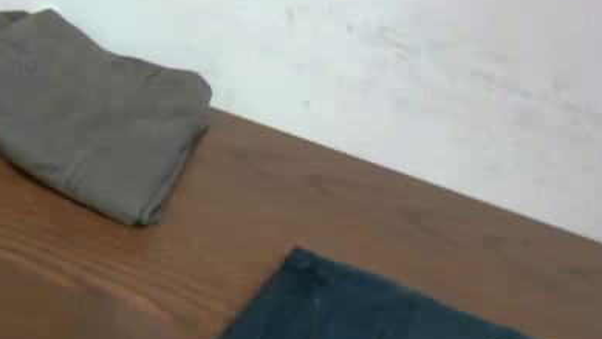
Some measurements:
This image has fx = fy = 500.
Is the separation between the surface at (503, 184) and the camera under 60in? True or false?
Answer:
true
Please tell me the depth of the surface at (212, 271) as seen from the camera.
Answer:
14.2in
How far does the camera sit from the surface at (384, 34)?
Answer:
22.2in
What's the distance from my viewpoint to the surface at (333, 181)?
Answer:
21.9in
